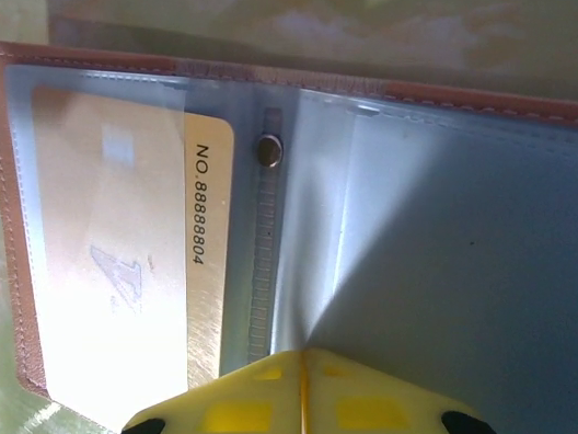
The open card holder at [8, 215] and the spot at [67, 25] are 5cm apart.
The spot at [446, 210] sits 7cm from the camera.
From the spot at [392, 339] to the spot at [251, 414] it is 3cm.
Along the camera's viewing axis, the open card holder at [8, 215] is 11cm out.
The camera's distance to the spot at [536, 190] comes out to 6cm.
